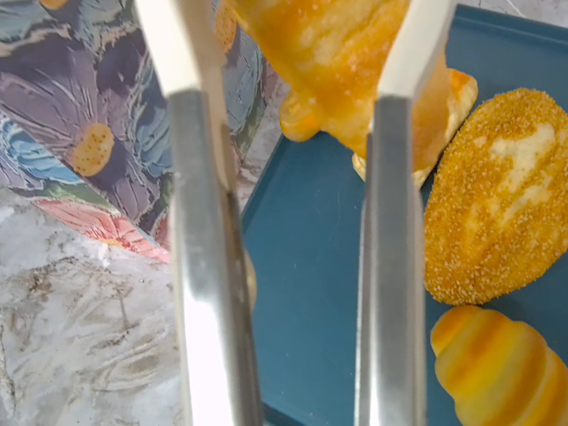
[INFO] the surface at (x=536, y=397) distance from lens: 0.223 m.
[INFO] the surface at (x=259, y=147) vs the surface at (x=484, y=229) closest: The surface at (x=484, y=229).
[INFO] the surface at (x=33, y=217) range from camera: 0.393 m.
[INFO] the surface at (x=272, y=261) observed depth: 0.329 m.
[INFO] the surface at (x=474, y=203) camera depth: 0.264 m.
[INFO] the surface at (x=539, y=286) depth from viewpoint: 0.287 m.
